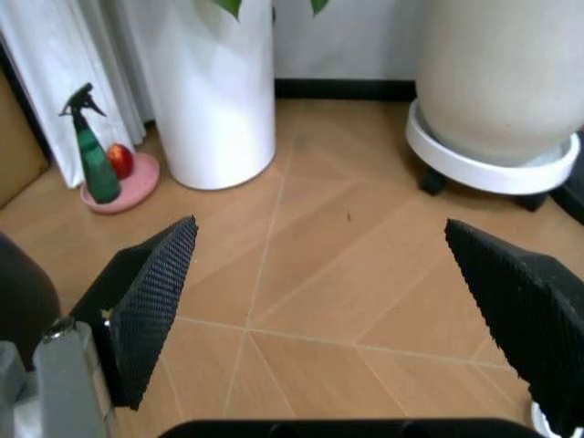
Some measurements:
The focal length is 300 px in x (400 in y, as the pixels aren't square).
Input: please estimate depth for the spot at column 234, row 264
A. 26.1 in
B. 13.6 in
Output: A. 26.1 in
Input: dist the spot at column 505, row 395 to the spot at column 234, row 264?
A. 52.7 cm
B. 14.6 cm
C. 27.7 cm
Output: A. 52.7 cm
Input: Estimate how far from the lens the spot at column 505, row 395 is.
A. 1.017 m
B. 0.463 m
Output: B. 0.463 m
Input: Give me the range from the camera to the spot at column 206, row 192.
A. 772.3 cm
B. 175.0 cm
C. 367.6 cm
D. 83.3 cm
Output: D. 83.3 cm
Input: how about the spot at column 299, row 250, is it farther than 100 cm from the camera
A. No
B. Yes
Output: A. No
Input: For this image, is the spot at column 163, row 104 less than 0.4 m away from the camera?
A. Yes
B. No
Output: B. No
